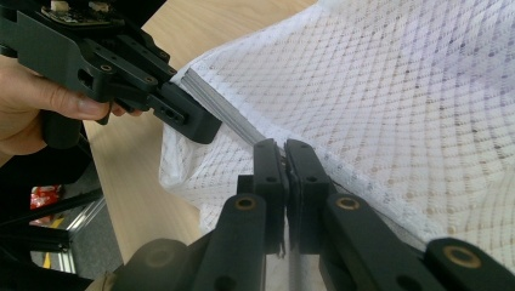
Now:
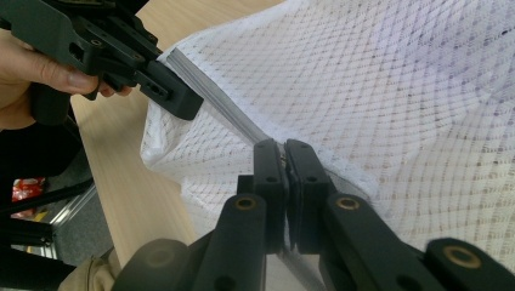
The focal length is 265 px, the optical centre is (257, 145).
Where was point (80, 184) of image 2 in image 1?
[95, 191]
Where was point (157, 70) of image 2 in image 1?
[171, 93]
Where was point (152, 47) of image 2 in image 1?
[164, 66]
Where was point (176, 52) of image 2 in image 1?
[191, 73]
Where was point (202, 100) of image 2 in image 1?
[220, 122]
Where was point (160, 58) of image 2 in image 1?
[174, 80]
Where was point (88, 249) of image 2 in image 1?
[103, 255]
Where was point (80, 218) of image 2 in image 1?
[95, 225]
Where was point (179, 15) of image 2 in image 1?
[188, 24]
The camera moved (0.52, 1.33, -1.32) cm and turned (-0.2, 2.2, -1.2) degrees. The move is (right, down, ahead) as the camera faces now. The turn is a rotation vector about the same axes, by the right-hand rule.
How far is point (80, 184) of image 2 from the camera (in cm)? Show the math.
Same point in image 1: (95, 191)
Lens distortion: small
Without the rotation = (95, 191) rotated by (0.2, -2.2, 1.2) degrees = (80, 188)
Shift in y = 188 - 184 = 4 px, too small to triangulate
Estimated depth ≈ 127.4 cm
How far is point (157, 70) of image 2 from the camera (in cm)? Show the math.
Same point in image 1: (171, 93)
Lens distortion: small
Without the rotation = (171, 93) rotated by (0.2, -2.2, 1.2) degrees = (161, 89)
Shift in y = 89 - 70 = 19 px
Pixels from centre = 89 - 145 = -56 px
Depth = (focal length * move down - pixels from centre * move ahead) / shift = (265 * 1.33 - (-56) * (-1.32)) / 19 = (352.45 - 73.92) / 19 = 278.53 / 19 = 14.7 cm
